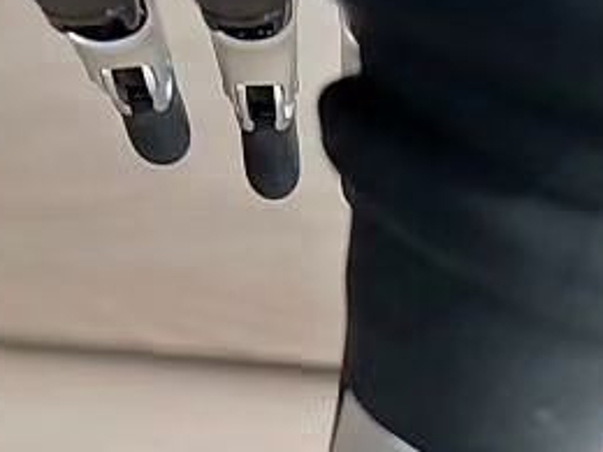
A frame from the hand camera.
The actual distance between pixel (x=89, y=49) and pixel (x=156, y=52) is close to 18 millimetres.
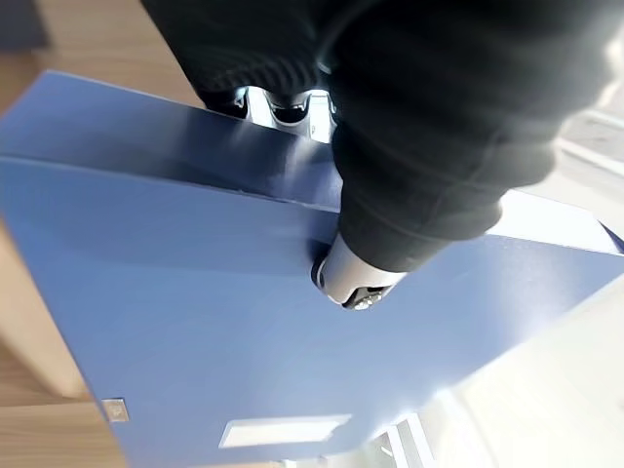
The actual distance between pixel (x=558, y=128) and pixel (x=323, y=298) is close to 105 millimetres.
